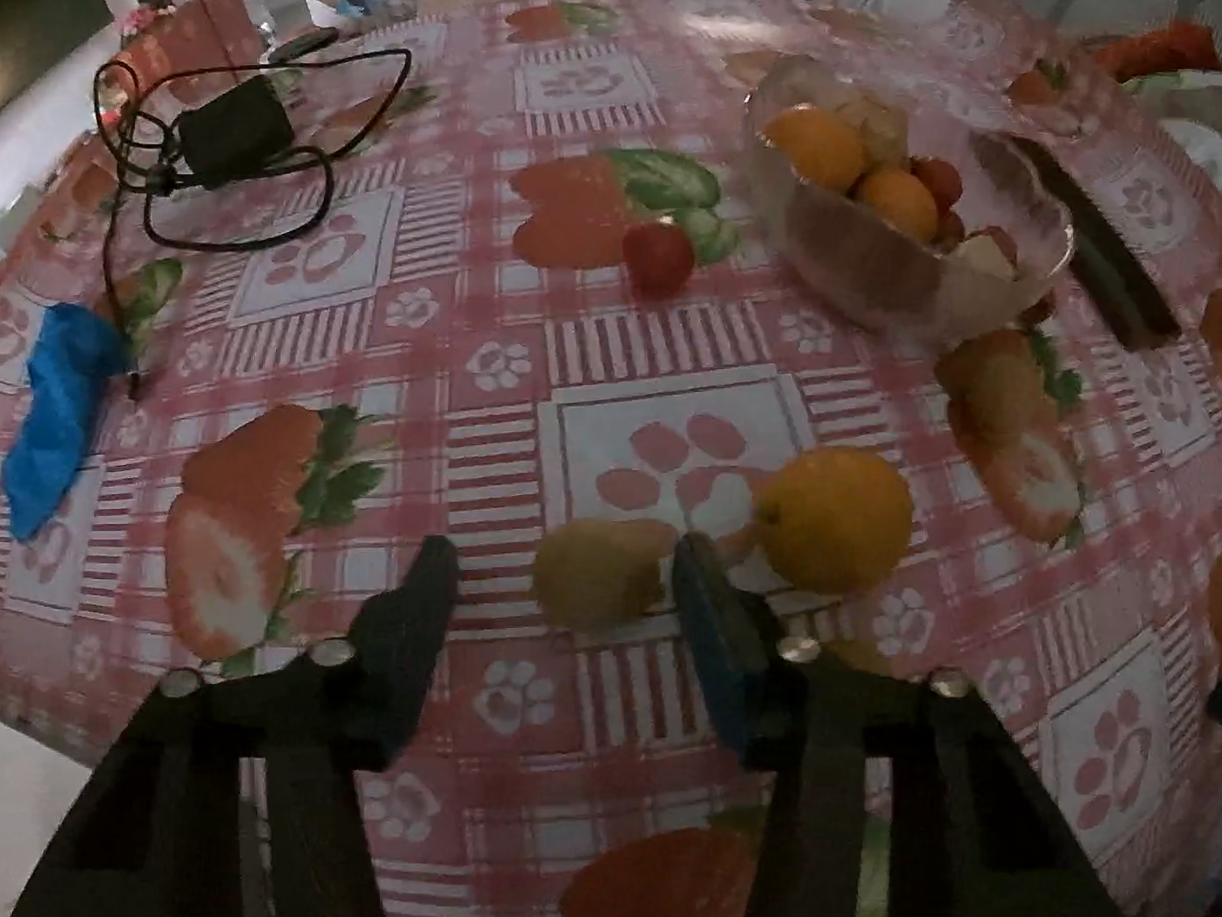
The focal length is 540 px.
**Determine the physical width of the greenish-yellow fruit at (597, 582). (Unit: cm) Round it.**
I'd put it at 3 centimetres.

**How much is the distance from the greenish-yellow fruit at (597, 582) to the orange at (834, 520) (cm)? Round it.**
Close to 5 centimetres.

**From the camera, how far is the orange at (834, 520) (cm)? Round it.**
10 centimetres.

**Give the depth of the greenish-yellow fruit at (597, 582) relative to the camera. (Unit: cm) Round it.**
Looks like 10 centimetres.

